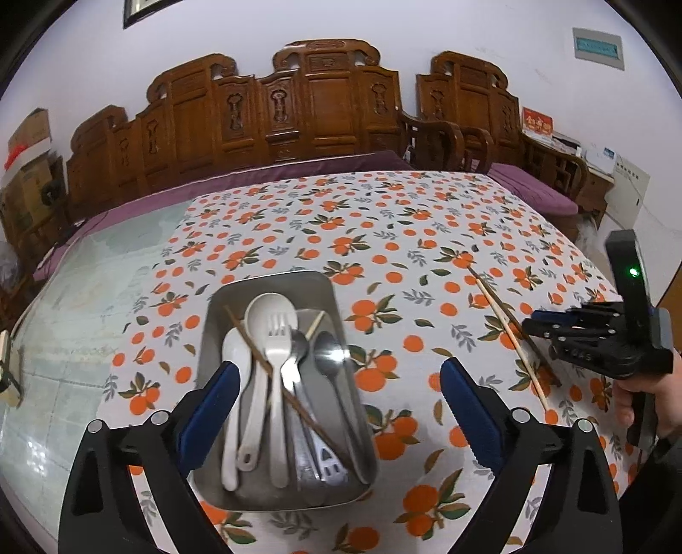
<question>Of pixel (x=218, y=486) and the white fork seen at (x=279, y=362), which sits deeper in the scene?</question>
<answer>The white fork seen at (x=279, y=362) is the farther one.</answer>
<question>Give an estimate of the distance between the white fork seen at (x=279, y=362) and pixel (x=278, y=194). Round it.</question>
<answer>Somewhere around 17 inches.</answer>
<question>Say the depth of pixel (x=392, y=141). Round it.</question>
<answer>It's about 45 inches away.</answer>
<question>What's the distance from my viewpoint to the metal tray seen at (x=273, y=286)? Round it.</question>
<answer>I'd estimate 10 inches.</answer>
<question>How far into the scene is the brown chopstick seen at (x=250, y=344), counting from the camera? Round it.</question>
<answer>Approximately 9 inches.</answer>
<question>Need depth of pixel (x=326, y=510) from the camera. Round it.</question>
<answer>The depth is 6 inches.</answer>
<question>how far between the brown chopstick seen at (x=250, y=344) and pixel (x=326, y=510)
Round it.</question>
<answer>6 inches or so.</answer>
<question>Tell me whether pixel (x=278, y=194) is closer to the camera than pixel (x=243, y=503).</question>
<answer>no</answer>
